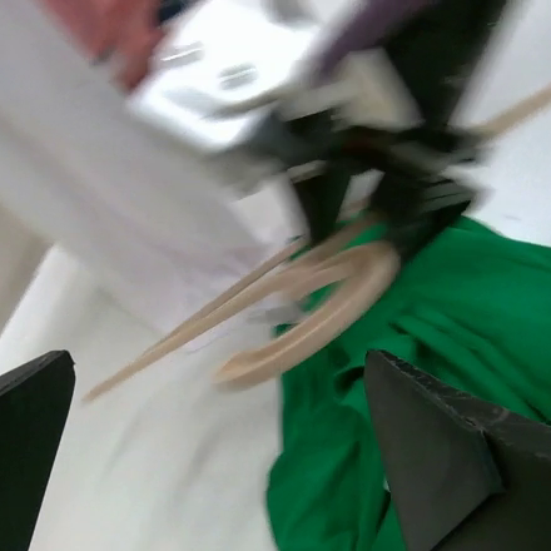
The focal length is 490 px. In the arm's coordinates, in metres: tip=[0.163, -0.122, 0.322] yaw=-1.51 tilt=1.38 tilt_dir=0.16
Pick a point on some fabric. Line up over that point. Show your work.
Fabric: at (521, 324)
Spot straight below the gripper: (408, 480)
Gap right in the image ≈ 0.107 m
Gap up in the image ≈ 0.097 m
Image right, in the arm's axes = (cos(yaw), sin(yaw)) = (cos(-1.51), sin(-1.51)) = (0.061, -0.998)
Image up, in the arm's axes = (-sin(yaw), cos(yaw)) = (0.998, 0.061)
Move = gap right * image right + gap up * image up = 0.107 * (0.061, -0.998) + 0.097 * (0.998, 0.061) = (0.103, -0.101) m
Goal = tip + move = (0.163, -0.122) + (0.103, -0.101) = (0.266, -0.223) m
Length of the move = sqrt(0.103^2 + (-0.101)^2) = 0.144 m
Lined up before moving (within 0.02 m)? 0.144 >= 0.02, so no
